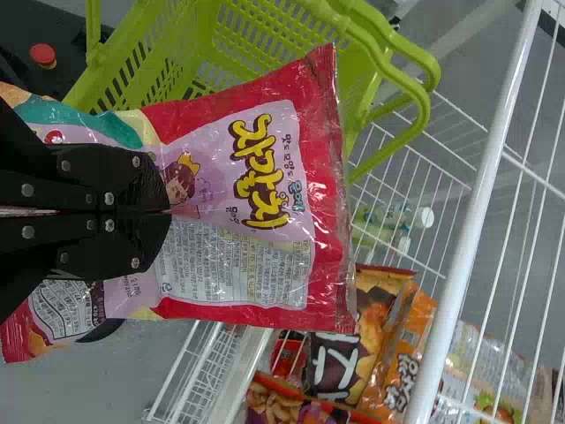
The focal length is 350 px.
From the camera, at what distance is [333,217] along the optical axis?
0.198 meters

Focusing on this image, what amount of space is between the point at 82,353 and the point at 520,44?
113.1 cm

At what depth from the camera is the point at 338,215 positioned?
0.201 m

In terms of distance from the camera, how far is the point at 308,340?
16.05 inches

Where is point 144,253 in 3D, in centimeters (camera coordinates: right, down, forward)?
(-6.2, 1.9, 15.1)

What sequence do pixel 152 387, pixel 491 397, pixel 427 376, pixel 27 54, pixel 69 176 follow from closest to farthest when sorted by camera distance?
1. pixel 69 176
2. pixel 427 376
3. pixel 491 397
4. pixel 27 54
5. pixel 152 387

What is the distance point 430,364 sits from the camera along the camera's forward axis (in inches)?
7.34

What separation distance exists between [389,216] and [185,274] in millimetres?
581

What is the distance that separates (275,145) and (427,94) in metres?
0.126

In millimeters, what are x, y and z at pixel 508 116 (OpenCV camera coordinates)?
(151, -64, 235)

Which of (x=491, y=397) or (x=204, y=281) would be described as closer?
(x=204, y=281)

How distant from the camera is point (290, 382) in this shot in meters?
0.402

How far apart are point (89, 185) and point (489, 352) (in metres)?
0.417

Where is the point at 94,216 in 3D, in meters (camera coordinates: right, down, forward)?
(-0.069, 0.002, 0.124)

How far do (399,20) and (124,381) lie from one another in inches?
62.76

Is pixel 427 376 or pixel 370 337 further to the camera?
pixel 370 337

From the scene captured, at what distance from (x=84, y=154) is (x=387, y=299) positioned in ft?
1.215

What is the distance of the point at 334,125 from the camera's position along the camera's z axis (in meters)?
0.202

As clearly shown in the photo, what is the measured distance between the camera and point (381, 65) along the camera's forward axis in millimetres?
229

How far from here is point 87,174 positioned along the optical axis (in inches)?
4.75

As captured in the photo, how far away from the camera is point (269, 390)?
1.294ft

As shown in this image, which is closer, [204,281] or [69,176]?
[69,176]

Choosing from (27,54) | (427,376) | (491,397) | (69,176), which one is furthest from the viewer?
(27,54)
